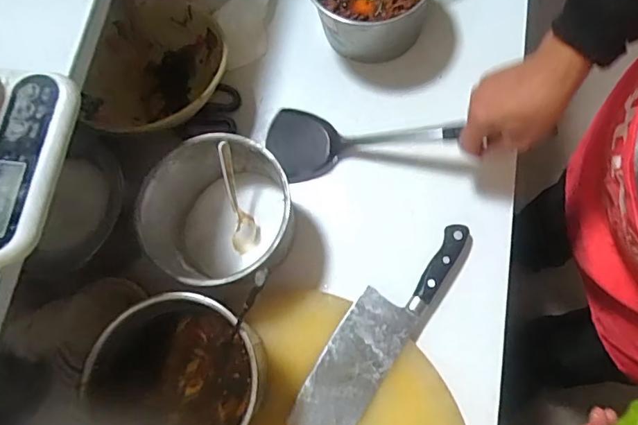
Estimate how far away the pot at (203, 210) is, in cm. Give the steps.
Edges: (135, 211), (293, 211)
Physical span: about 17.5 cm
Span in pixels = 293 - 135 = 158 px
Focal length: about 500 px
Distance from the camera = focal length * physical span / span in pixels = 500 * 17.5 / 158 = 55.4 cm
